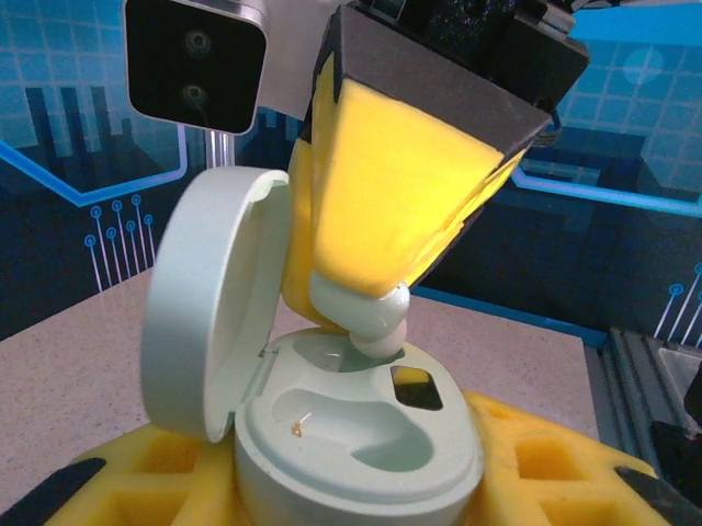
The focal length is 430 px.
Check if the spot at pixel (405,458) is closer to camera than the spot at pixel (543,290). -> yes
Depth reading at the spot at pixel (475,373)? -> I'd estimate 547 millimetres.
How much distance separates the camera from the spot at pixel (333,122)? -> Approximately 82 millimetres.
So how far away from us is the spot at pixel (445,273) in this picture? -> Around 743 millimetres.
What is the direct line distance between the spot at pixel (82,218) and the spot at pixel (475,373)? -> About 582 millimetres, straight-line.
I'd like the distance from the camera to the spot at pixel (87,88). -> The depth is 566 millimetres.
